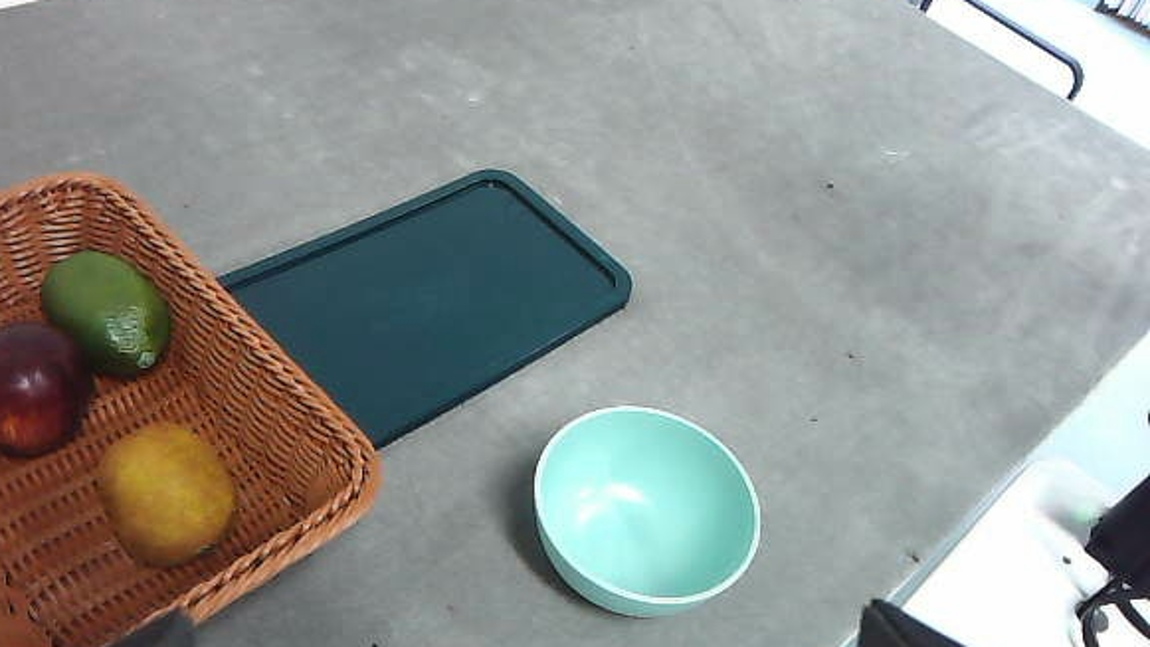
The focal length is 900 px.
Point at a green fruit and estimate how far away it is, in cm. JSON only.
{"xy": [95, 295], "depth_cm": 47.8}
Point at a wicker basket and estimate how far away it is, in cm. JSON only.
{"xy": [12, 570], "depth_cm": 43.4}
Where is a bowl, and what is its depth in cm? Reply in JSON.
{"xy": [646, 507], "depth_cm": 52.1}
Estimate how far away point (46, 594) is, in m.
0.430
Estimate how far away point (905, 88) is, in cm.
88.7
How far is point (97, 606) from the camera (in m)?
0.431
